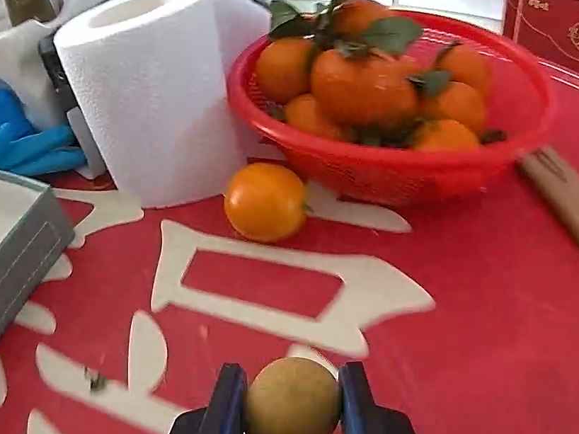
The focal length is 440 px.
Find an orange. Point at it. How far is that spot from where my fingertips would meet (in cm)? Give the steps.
Where the fingertips would meet: at (296, 384), depth: about 12.9 cm
Orange: at (266, 196), depth: about 18.0 cm
Forward = object depth - fingertip depth = 18.0 - 12.9 = 5.1 cm
Right of the fingertips: about -1.2 cm
Down from the fingertips: about -6.4 cm
Distance = sqrt(forward^2 + right^2 + down^2) = sqrt(5.1^2 + (-1.2)^2 + (-6.4)^2) = 8.3 cm
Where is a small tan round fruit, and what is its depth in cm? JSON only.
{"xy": [294, 403], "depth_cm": 9.8}
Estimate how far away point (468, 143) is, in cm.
17.8
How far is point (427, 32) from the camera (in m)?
0.244
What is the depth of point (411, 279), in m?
0.179
